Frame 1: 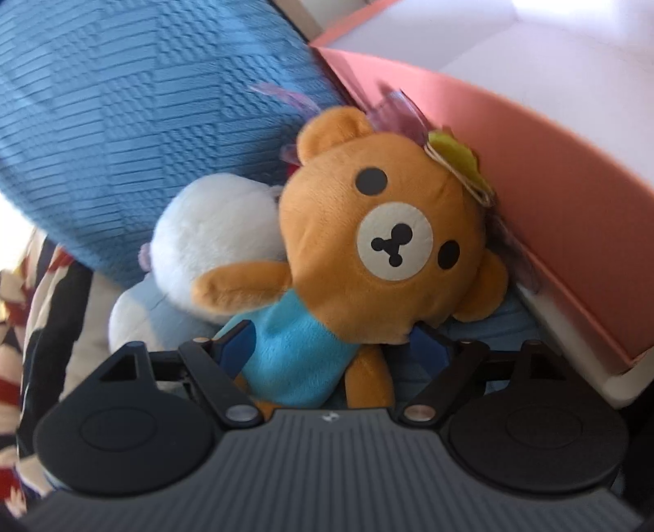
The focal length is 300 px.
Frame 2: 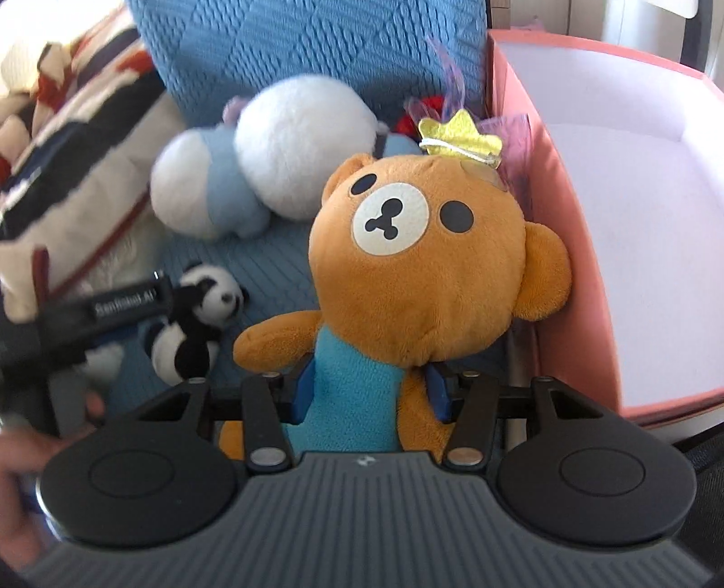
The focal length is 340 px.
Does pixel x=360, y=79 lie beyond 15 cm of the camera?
yes
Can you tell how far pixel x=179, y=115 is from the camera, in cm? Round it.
approximately 31 cm
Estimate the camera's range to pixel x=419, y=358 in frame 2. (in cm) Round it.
approximately 12 cm
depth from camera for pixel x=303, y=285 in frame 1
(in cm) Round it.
approximately 13 cm
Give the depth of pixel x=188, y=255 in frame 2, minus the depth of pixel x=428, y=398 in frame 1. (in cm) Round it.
24 cm
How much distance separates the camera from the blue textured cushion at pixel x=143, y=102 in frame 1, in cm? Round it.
approximately 20 cm
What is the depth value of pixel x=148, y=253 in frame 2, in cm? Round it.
approximately 31 cm
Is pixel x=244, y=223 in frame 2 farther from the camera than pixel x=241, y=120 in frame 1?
yes
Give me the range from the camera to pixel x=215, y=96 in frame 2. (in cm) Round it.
approximately 32 cm
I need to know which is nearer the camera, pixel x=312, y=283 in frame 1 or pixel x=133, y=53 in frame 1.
pixel x=312, y=283 in frame 1
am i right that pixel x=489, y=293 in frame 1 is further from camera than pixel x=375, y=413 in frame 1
yes
